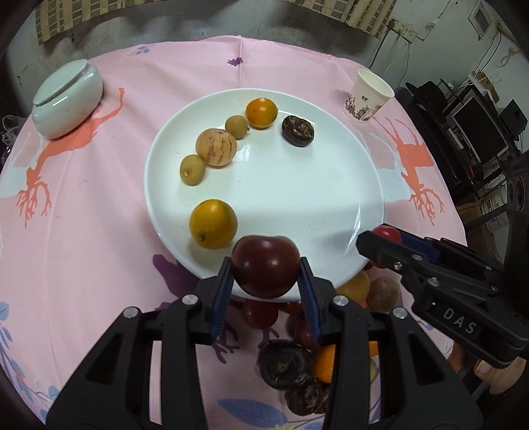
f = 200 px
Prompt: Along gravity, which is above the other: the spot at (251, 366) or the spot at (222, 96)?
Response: The spot at (222, 96)

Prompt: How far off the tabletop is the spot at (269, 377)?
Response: 0.020 m

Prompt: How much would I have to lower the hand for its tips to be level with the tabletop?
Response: 0.051 m

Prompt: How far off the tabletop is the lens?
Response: 0.182 m

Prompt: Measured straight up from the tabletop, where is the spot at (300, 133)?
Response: 0.017 m

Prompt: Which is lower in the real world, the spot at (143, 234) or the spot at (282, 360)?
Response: The spot at (143, 234)

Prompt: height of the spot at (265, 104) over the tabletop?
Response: 0.030 m

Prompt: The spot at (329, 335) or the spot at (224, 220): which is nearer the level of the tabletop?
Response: The spot at (224, 220)

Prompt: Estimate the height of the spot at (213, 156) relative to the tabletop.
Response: 0.026 m

